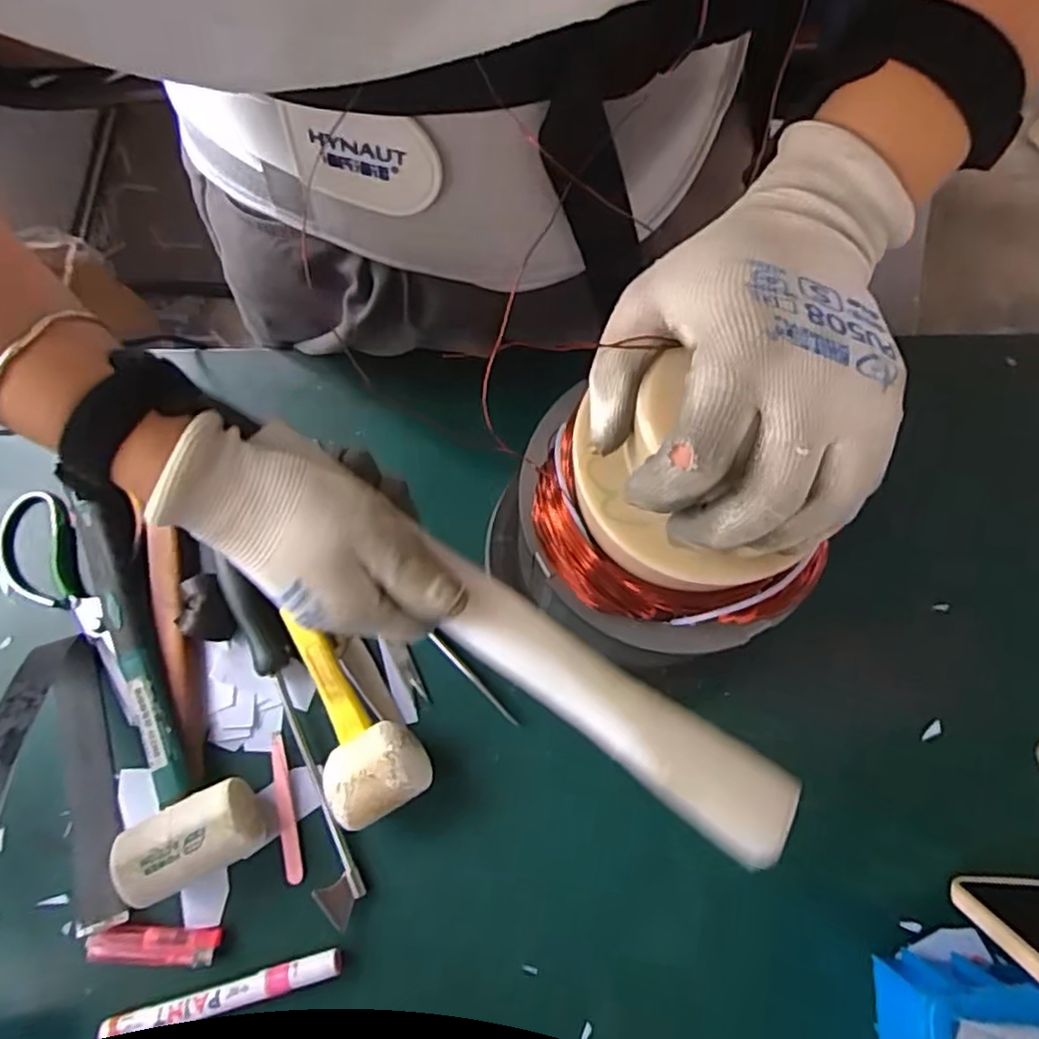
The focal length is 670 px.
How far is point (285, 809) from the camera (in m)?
0.436
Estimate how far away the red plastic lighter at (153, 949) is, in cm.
41.7
